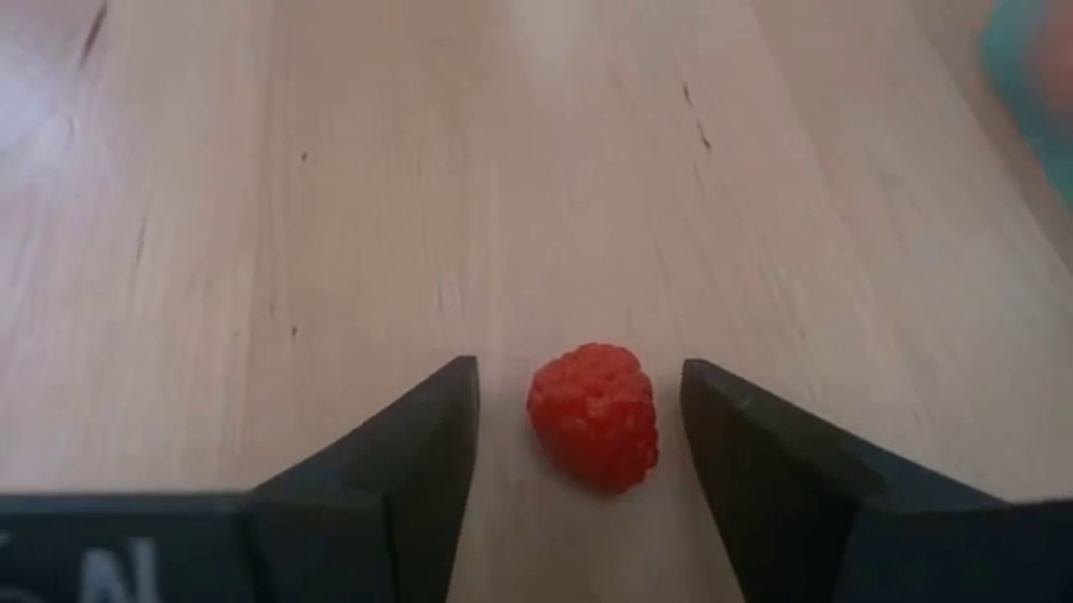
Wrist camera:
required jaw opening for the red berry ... 23 mm
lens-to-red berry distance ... 95 mm
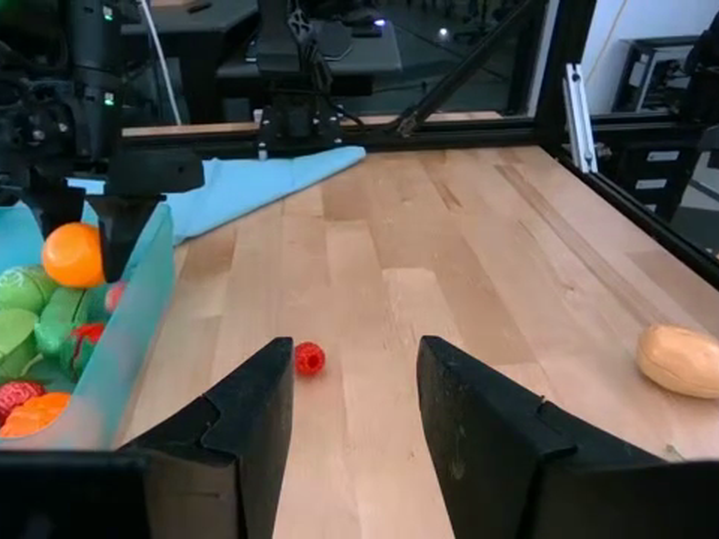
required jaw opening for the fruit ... 42 mm
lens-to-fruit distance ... 352 mm
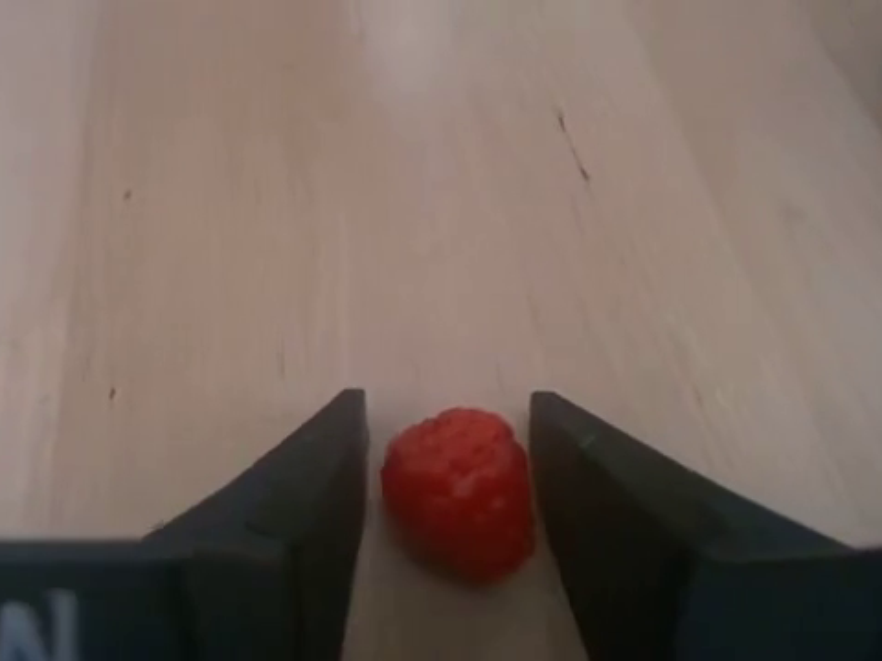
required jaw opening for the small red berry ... 24 mm
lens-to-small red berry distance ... 90 mm
